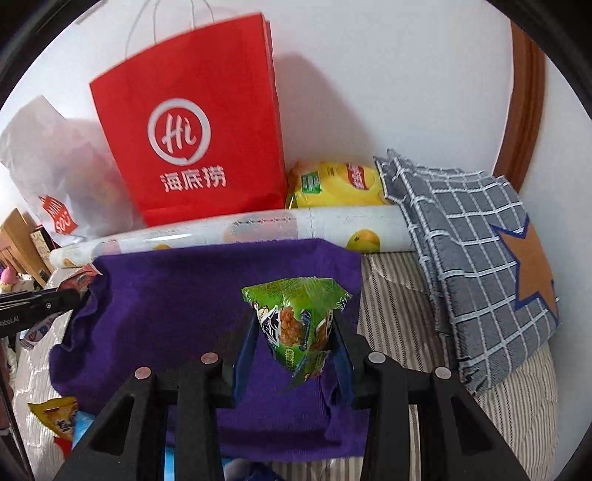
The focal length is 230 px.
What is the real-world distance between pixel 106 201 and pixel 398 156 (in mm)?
426

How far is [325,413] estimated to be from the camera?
0.147 m

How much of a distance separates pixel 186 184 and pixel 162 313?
0.162 m

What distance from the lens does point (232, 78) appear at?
162mm

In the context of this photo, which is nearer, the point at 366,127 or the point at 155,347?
the point at 155,347

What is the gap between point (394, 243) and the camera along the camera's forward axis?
0.830 feet

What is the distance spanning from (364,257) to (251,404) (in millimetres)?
208

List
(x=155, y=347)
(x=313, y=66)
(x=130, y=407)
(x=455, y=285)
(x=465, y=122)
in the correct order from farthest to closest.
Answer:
(x=465, y=122), (x=313, y=66), (x=155, y=347), (x=455, y=285), (x=130, y=407)

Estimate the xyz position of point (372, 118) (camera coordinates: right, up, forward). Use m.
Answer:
(0.129, 0.221, 0.300)

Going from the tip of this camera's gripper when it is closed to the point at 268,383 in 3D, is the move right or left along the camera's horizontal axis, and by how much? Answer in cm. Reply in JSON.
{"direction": "left", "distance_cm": 2.1}

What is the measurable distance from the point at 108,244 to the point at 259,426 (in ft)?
0.997

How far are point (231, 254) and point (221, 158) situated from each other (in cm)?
11.1

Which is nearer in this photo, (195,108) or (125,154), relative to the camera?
(195,108)

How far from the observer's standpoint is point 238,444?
0.440 ft

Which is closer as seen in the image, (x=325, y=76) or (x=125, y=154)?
(x=125, y=154)

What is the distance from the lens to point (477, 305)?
167mm

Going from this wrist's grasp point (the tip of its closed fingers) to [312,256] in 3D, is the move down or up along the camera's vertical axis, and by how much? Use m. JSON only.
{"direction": "up", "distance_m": 0.037}

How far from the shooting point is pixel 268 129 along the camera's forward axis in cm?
20.6

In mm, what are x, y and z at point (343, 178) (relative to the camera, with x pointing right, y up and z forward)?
(75, 113, 309)

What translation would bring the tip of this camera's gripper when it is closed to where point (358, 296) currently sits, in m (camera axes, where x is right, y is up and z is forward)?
(0.064, -0.003, 0.087)

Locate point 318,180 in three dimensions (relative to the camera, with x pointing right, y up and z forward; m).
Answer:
(0.036, 0.107, 0.304)

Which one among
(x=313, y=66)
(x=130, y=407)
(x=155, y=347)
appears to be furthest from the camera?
(x=313, y=66)

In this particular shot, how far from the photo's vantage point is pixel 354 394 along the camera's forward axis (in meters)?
0.061

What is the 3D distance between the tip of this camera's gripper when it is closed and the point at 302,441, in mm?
106

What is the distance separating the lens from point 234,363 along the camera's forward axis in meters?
0.071

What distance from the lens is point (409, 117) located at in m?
0.289

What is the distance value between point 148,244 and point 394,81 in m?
0.429
